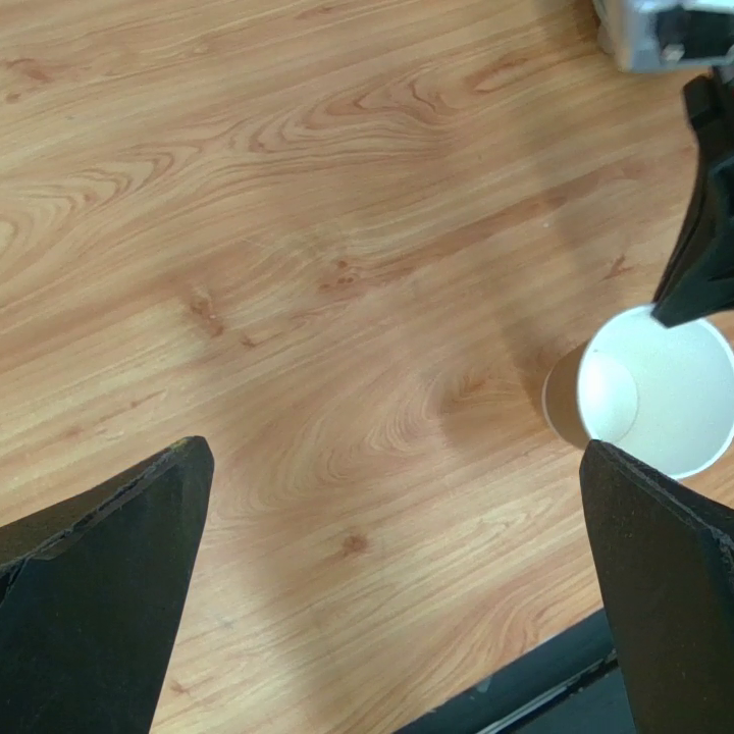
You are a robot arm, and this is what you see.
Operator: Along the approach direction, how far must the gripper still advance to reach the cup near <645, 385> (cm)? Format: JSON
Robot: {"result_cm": 14.9}
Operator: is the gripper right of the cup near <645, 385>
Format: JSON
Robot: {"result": false}
